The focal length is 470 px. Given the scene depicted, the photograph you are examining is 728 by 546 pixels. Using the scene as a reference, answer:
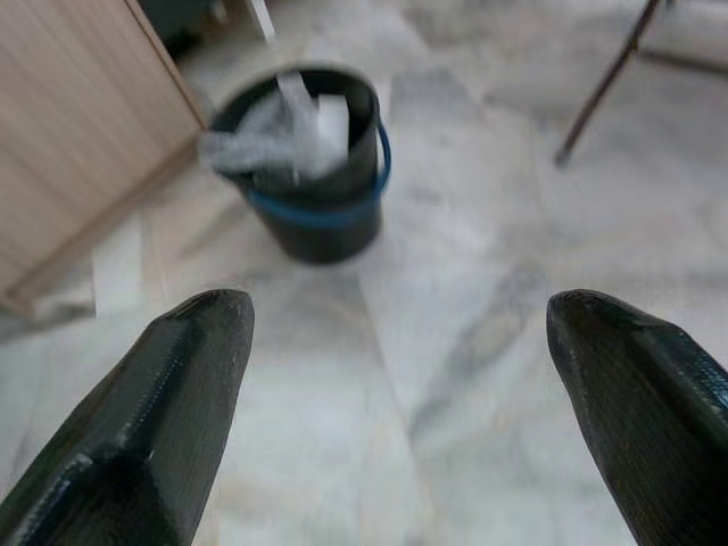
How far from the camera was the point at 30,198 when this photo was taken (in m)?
0.80

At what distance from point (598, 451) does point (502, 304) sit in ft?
2.37

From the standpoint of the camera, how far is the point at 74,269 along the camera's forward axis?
950 mm

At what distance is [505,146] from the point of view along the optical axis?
0.95 meters

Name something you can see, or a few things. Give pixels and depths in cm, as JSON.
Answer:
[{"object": "bin", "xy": [302, 159], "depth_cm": 75.1}]

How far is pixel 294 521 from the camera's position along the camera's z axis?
0.63 meters

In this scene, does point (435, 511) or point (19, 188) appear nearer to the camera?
point (435, 511)

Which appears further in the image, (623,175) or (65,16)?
(623,175)

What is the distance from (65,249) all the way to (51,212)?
89 mm

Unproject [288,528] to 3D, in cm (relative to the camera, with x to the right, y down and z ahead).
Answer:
(-11.5, 36.0, 62.8)

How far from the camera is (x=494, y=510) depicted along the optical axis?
60.3cm

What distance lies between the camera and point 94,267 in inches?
37.09

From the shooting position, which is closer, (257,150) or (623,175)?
(257,150)

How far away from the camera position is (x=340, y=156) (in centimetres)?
78.6

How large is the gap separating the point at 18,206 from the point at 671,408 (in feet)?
3.30

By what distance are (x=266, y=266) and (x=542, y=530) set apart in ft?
2.06

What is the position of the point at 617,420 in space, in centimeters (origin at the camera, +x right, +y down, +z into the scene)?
(4.0, 2.4, 7.3)

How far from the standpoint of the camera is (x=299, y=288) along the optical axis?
0.85 metres
